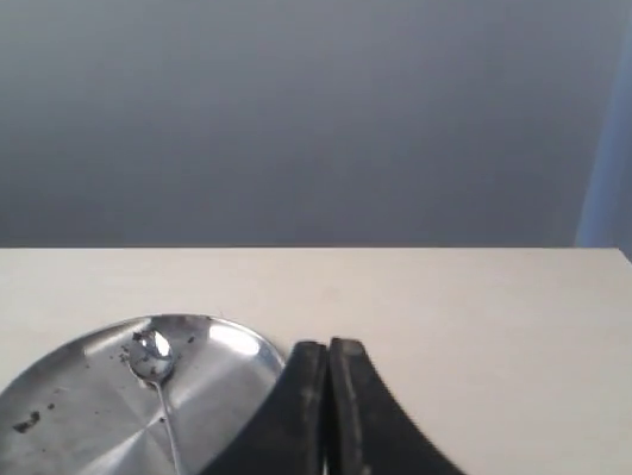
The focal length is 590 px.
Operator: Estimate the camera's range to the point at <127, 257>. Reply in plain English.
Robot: The point at <127, 257> has a depth from the camera of 74cm.
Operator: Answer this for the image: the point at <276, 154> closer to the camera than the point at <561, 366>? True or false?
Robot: False.
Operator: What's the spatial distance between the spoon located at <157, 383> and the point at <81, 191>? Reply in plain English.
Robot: A straight line from the spoon located at <157, 383> to the point at <81, 191> would be 61cm long.
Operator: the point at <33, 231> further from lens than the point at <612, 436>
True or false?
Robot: True.
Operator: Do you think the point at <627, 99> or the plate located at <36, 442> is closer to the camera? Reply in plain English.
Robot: Depth-wise, of the point at <627, 99> and the plate located at <36, 442>, the nearer is the plate located at <36, 442>.
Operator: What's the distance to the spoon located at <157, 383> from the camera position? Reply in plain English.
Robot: Along the camera's viewing axis, the spoon located at <157, 383> is 54cm out.
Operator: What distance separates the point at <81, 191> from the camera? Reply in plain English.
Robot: The point at <81, 191> sits 105cm from the camera.
